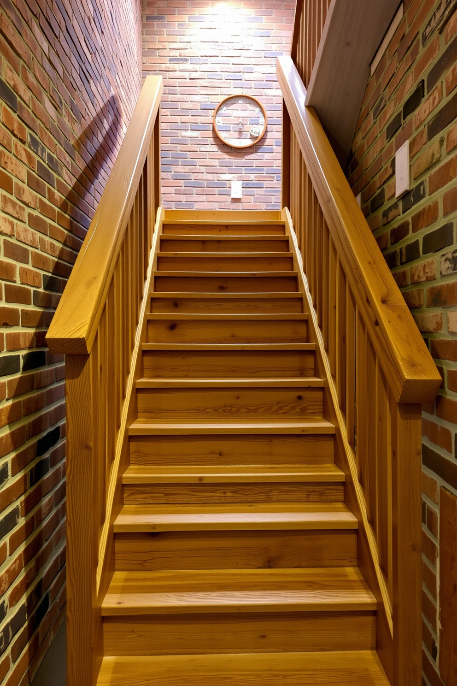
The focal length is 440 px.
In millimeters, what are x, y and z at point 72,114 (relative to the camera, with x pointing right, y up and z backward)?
(-638, 933, -1785)

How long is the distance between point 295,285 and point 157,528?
1.44 m

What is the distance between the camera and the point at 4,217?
3.78 feet

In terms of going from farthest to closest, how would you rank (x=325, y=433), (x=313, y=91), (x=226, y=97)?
(x=226, y=97) → (x=313, y=91) → (x=325, y=433)

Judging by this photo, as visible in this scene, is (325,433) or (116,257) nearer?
(116,257)

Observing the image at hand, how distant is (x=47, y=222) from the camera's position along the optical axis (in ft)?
4.82

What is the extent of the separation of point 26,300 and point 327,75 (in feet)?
4.94

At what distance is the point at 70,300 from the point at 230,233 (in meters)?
1.85

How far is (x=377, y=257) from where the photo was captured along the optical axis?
1.27 metres

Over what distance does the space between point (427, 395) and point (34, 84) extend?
4.84ft

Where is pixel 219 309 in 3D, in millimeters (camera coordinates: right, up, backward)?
(-45, 168, -2170)

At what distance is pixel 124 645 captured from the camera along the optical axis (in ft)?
4.00

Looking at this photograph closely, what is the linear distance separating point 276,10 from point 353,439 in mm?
4439

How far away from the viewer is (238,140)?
419 centimetres

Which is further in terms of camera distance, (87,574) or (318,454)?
(318,454)

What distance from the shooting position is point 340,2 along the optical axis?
1.58 meters

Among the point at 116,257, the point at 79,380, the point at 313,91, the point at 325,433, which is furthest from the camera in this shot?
the point at 313,91

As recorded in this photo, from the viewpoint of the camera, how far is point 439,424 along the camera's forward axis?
1121mm

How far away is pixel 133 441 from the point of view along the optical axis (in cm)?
160

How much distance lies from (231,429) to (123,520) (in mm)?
474

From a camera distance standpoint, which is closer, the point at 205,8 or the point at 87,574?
the point at 87,574

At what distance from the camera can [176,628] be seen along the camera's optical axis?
1.23 meters

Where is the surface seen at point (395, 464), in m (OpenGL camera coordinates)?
(0.42, -0.30, -1.09)
